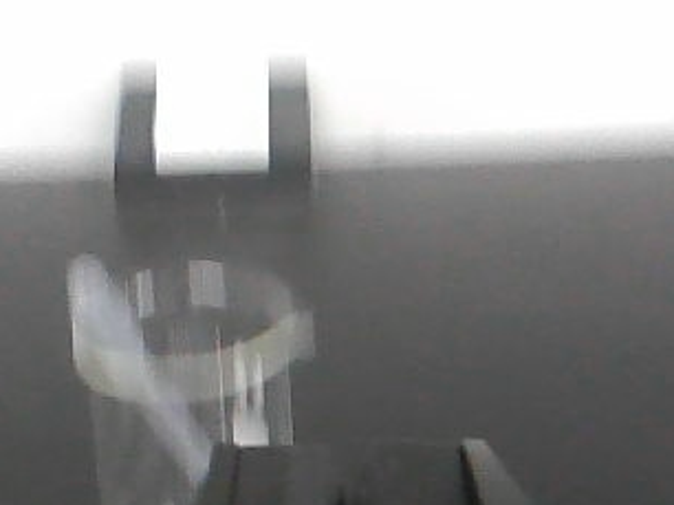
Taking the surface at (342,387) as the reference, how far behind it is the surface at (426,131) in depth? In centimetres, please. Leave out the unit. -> 36
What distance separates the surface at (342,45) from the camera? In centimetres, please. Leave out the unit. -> 87
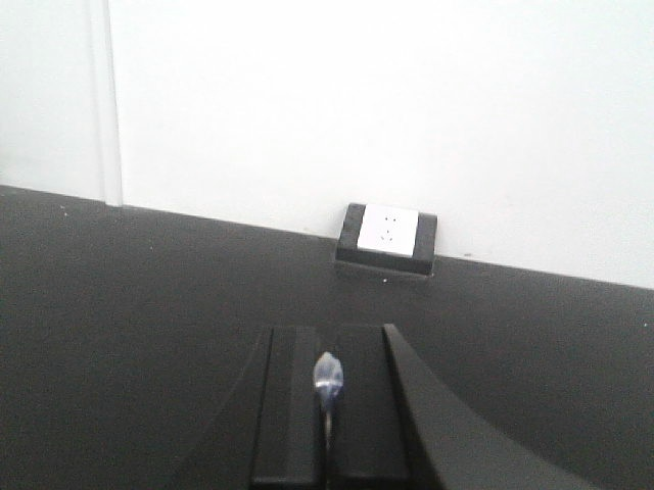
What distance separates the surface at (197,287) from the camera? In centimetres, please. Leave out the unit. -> 68
